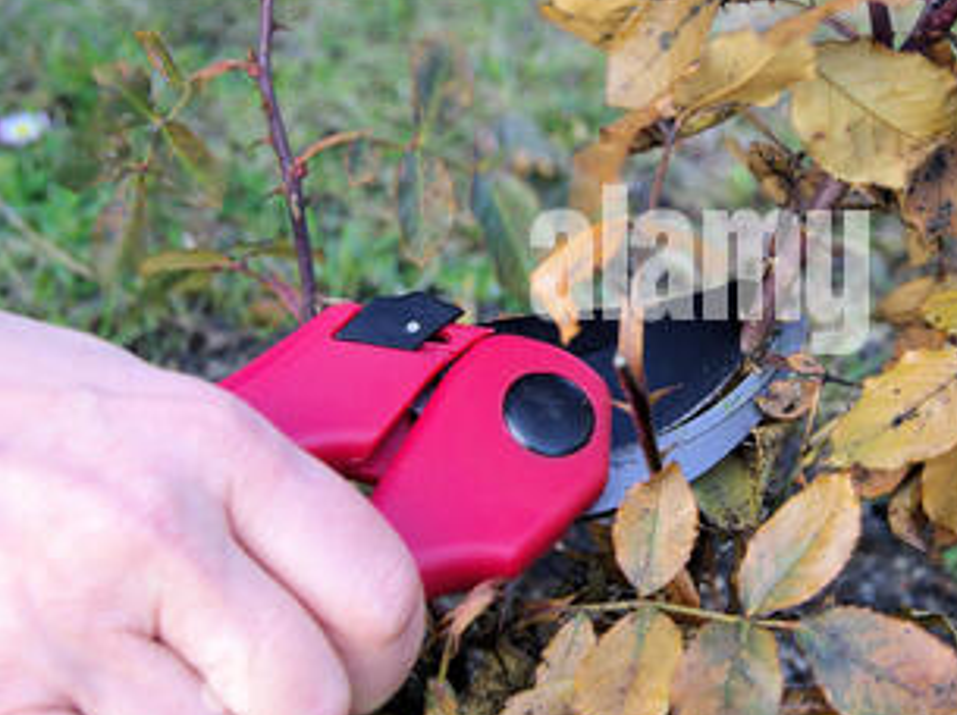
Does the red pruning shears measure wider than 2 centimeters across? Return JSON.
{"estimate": true}
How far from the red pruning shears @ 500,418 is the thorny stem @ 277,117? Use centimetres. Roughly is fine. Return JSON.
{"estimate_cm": 11}
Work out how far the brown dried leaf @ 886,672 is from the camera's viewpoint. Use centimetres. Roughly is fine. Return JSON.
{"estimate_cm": 36}
